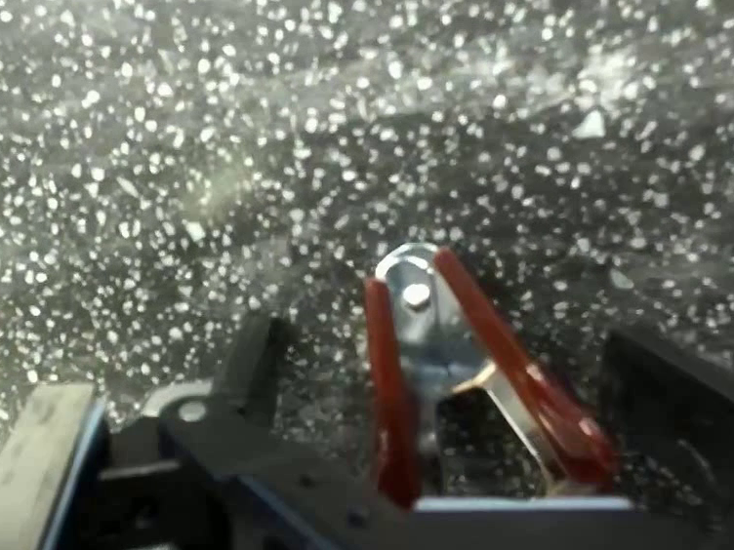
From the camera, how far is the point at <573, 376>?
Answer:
roughly 15.9 cm
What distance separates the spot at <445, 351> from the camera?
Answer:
roughly 15.0 cm
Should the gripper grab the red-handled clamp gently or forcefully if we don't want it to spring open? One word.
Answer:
Gently
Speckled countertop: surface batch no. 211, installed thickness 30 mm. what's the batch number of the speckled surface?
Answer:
batch no. 211
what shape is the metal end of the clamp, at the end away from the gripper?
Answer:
It's rounded, like a smooth arc.
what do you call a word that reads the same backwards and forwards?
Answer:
It's called a palindrome.
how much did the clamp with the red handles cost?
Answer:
can't tell from the photo
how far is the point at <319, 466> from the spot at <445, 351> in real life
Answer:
roughly 6.1 cm
